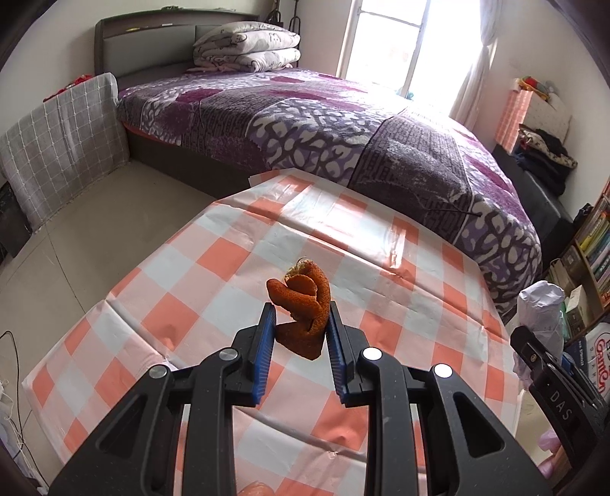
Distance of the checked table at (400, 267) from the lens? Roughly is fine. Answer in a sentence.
The checked table at (400, 267) sits 0.33 m from the camera.

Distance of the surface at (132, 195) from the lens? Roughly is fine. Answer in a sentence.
The surface at (132, 195) sits 0.76 m from the camera.

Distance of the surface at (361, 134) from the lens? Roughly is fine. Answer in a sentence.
The surface at (361, 134) sits 0.47 m from the camera.

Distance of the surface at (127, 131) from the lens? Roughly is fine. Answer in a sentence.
The surface at (127, 131) sits 0.80 m from the camera.

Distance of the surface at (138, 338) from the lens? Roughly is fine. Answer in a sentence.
The surface at (138, 338) sits 0.21 m from the camera.

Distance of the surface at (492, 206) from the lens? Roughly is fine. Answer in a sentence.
The surface at (492, 206) sits 0.38 m from the camera.

